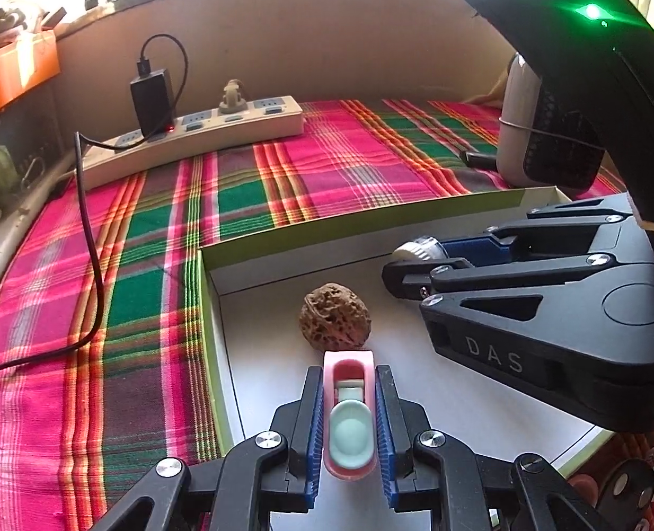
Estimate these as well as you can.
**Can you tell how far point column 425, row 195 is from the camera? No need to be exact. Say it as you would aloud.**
Two hundred thirty-nine millimetres.

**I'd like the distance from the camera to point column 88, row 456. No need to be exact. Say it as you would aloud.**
One hundred three millimetres.

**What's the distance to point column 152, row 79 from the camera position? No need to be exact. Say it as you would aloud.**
Two hundred fifty millimetres.

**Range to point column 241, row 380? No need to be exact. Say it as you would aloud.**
One hundred thirty-three millimetres.

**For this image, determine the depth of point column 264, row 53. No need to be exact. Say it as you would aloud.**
Four hundred three millimetres.

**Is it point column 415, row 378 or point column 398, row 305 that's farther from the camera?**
Point column 398, row 305.

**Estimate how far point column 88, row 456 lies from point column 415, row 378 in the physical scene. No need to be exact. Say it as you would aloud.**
One hundred sixty-one millimetres.

